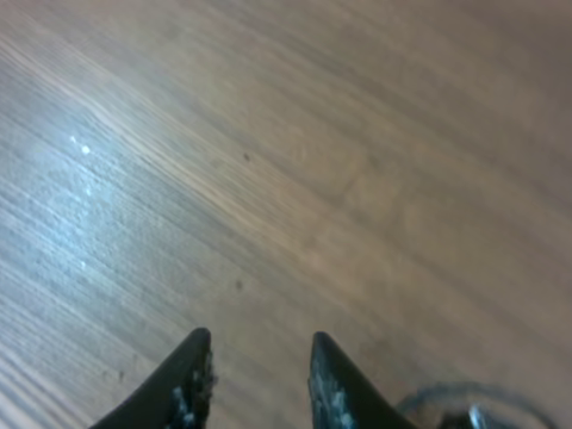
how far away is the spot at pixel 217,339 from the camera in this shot That's 20.3 cm.
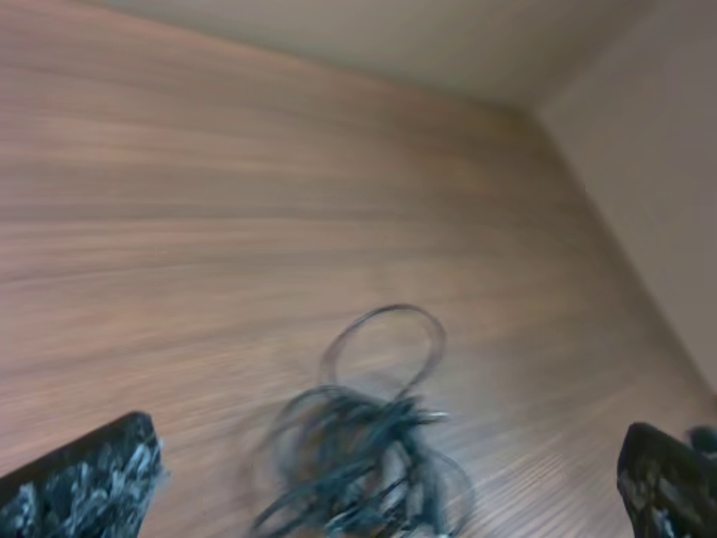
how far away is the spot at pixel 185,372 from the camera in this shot That's 32.3 cm.
